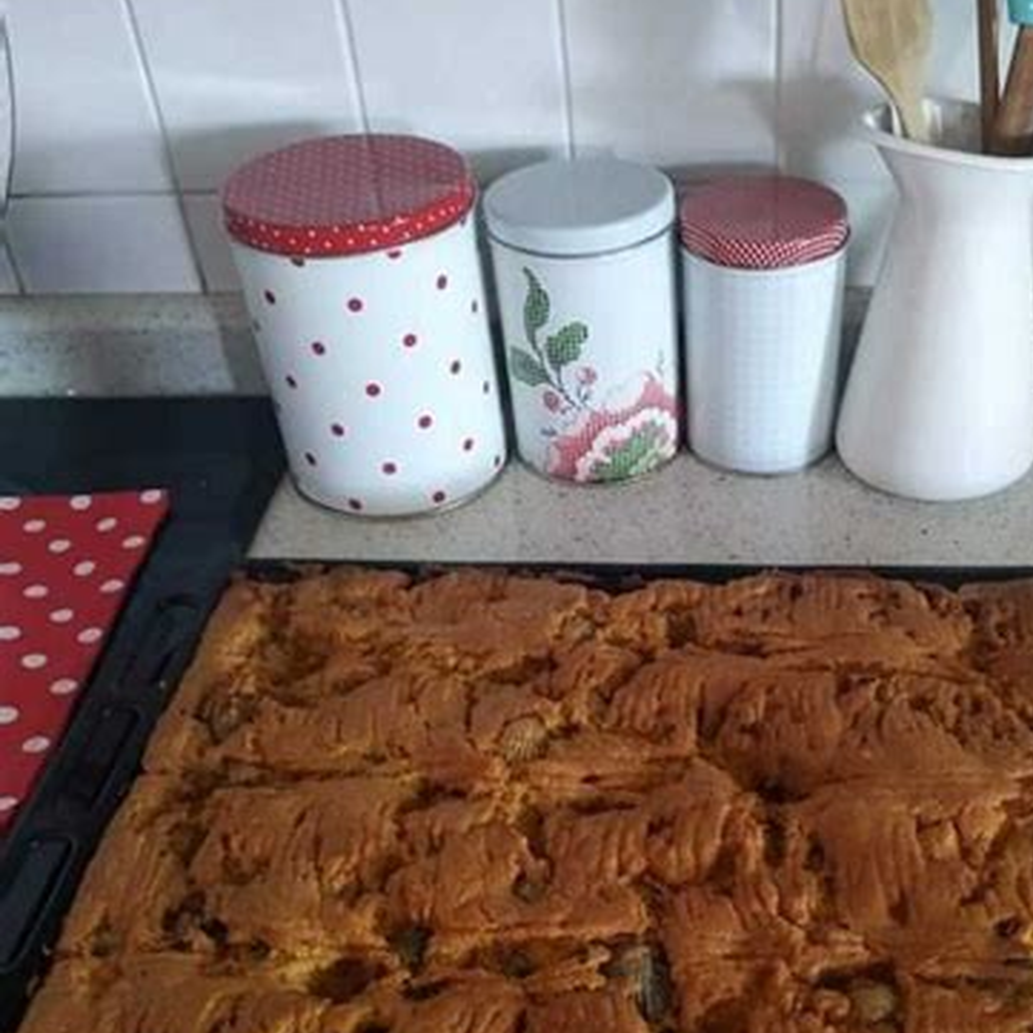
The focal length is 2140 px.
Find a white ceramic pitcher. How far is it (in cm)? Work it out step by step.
Location: (962, 307)
Edge pixels: (914, 496), (977, 113)
Apparent span = sqrt((977 - 914)^2 + (496 - 113)^2) = 388 px
Physical span: about 19.0 cm
Depth = focal length * physical span / apparent span = 2140 * 19.0 / 388 = 104.8 cm
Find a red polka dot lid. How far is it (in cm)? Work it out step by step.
Location: (347, 196)
Edge pixels: (221, 207), (473, 181)
Apparent span = sqrt((473 - 221)^2 + (207 - 181)^2) = 253 px
Physical span: about 12.0 cm
Depth = focal length * physical span / apparent span = 2140 * 12.0 / 253 = 101.5 cm
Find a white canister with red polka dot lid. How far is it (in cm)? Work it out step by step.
Location: (370, 319)
Edge pixels: (327, 138), (419, 513)
Apparent span = sqrt((419 - 327)^2 + (513 - 138)^2) = 386 px
Physical span: about 18.6 cm
Depth = focal length * physical span / apparent span = 2140 * 18.6 / 386 = 103.1 cm
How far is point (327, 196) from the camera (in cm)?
101.2
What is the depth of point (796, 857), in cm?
87.7
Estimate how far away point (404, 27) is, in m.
1.057
